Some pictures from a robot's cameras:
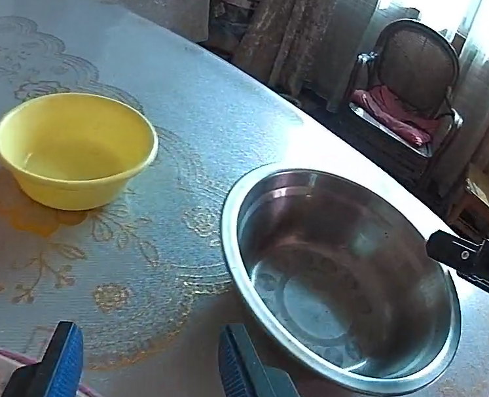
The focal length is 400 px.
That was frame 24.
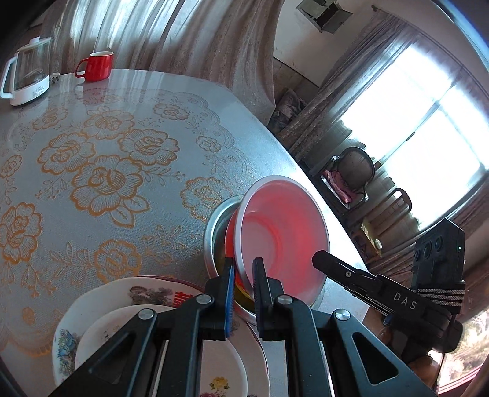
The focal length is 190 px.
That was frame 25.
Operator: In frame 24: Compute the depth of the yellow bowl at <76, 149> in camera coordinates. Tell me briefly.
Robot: Along the camera's viewing axis, the yellow bowl at <76, 149> is 12.0 inches out.
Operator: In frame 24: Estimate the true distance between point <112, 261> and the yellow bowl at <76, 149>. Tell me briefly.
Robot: The estimated distance from the yellow bowl at <76, 149> to point <112, 261> is 4.5 inches.
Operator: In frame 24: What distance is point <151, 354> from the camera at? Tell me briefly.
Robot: The distance from the camera to point <151, 354> is 8.1 inches.
